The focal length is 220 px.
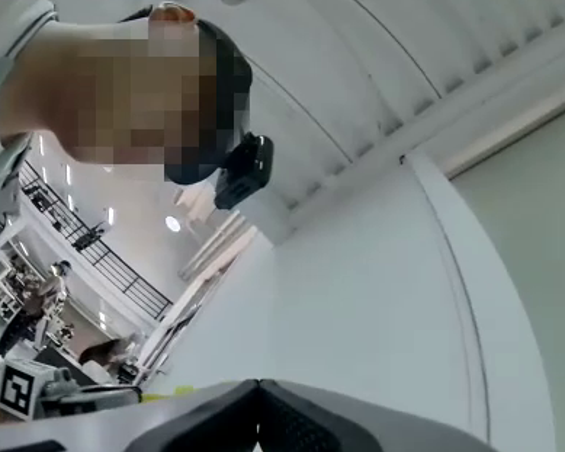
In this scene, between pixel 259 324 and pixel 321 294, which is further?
pixel 259 324

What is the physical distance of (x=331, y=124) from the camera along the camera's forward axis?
5.154ft

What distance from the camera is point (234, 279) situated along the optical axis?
2154 mm

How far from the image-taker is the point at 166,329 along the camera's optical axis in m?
4.53

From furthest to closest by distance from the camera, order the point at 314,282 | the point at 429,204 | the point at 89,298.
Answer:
the point at 89,298
the point at 314,282
the point at 429,204

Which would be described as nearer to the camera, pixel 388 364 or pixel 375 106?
pixel 388 364

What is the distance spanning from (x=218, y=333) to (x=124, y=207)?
6007mm

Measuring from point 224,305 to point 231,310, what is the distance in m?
0.24

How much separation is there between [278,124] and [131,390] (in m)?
1.78

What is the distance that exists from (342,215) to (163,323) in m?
5.28

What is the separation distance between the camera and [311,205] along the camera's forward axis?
68.31 inches

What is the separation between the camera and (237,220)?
16.513 ft

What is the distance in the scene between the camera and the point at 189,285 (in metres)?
5.88

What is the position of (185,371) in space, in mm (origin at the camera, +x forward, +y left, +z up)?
(1143, 640, -936)

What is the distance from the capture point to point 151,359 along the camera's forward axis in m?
3.51

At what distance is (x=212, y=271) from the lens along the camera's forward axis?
19.145 feet

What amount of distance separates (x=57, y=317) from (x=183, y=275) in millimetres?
3846

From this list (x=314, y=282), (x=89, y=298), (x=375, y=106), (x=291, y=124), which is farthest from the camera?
(x=89, y=298)

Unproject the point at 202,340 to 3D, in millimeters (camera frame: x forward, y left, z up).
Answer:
(1378, 582, -822)

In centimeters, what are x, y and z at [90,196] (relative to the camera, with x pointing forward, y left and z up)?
(499.5, 530.2, 110.0)

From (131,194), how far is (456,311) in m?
6.87

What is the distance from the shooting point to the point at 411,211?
33.33 inches

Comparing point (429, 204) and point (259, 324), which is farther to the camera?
point (259, 324)
